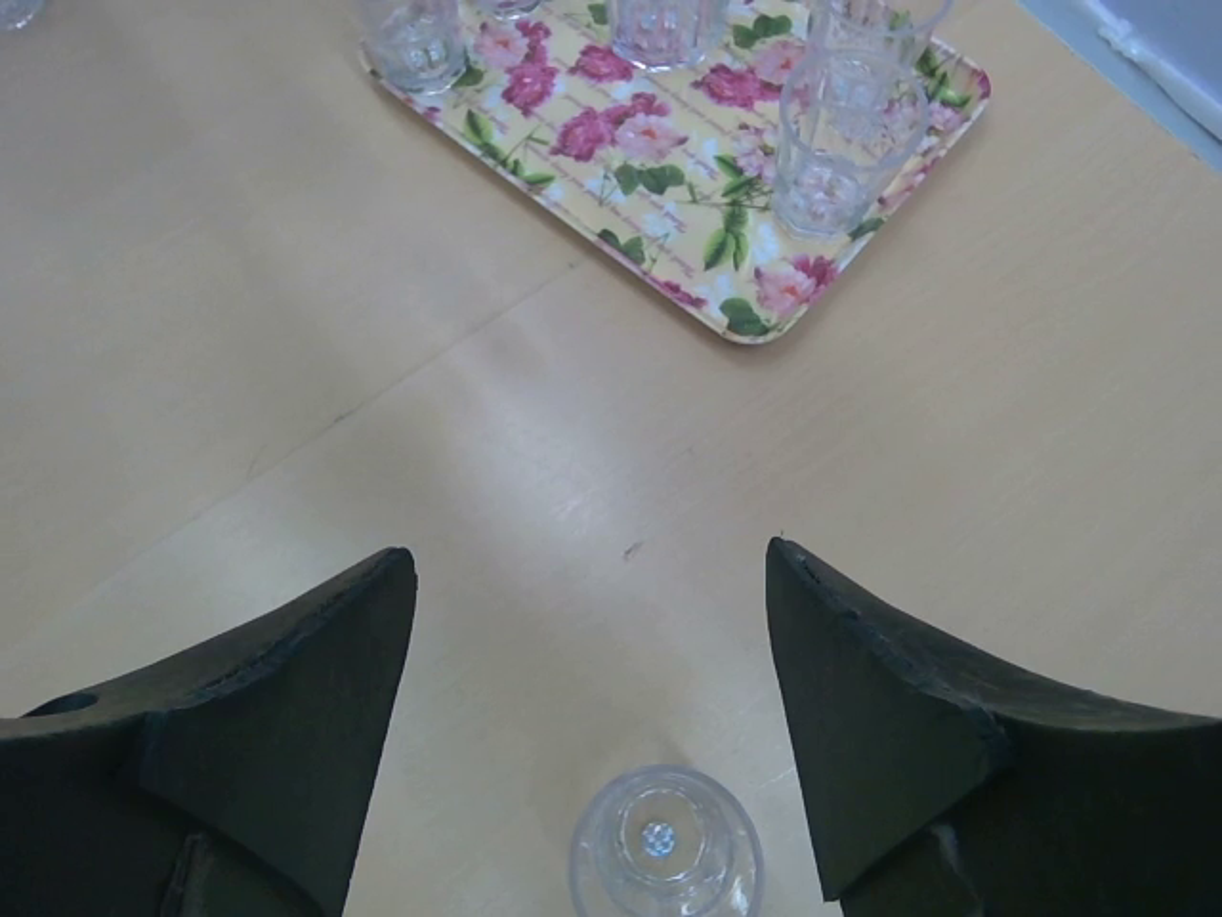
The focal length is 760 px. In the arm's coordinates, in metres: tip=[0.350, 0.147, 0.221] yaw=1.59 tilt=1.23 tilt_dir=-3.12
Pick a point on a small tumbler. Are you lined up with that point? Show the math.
Small tumbler: at (413, 37)
Where the gripper would land if lowered vertically: (615, 662)
Offset right in the picture ≈ -0.108 m
Offset up in the picture ≈ 0.339 m
Picture right, in the arm's axes = (cos(yaw), sin(yaw)) = (cos(1.59), sin(1.59)) = (-0.019, 1.000)
Picture up, in the arm's axes = (-sin(yaw), cos(yaw)) = (-1.000, -0.019)
Move = offset right × picture right + offset up × picture up = -0.108 × (-0.019, 1.000) + 0.339 × (-1.000, -0.019) = (-0.337, -0.114) m
Target = tip + move = (0.350, 0.147) + (-0.337, -0.114) = (0.013, 0.033) m
Distance to move = √((-0.337)² + (-0.114)²) = 0.356 m
Lined up (within 0.02 m)? 0.356 ≥ 0.02, so no
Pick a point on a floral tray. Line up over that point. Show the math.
Floral tray: at (652, 163)
Where the gripper would land if lowered vertically: (615, 662)
Offset right in the picture ≈ 0.024 m
Offset up in the picture ≈ 0.258 m
Picture right, in the arm's axes = (cos(yaw), sin(yaw)) = (cos(1.59), sin(1.59)) = (-0.019, 1.000)
Picture up, in the arm's axes = (-sin(yaw), cos(yaw)) = (-1.000, -0.019)
Move = offset right × picture right + offset up × picture up = 0.024 × (-0.019, 1.000) + 0.258 × (-1.000, -0.019) = (-0.258, 0.019) m
Target = tip + move = (0.350, 0.147) + (-0.258, 0.019) = (0.092, 0.166) m
Distance to move = √((-0.258)² + 0.019²) = 0.259 m
Lined up to begin with (within 0.02 m)? 0.259 ≥ 0.02, so no
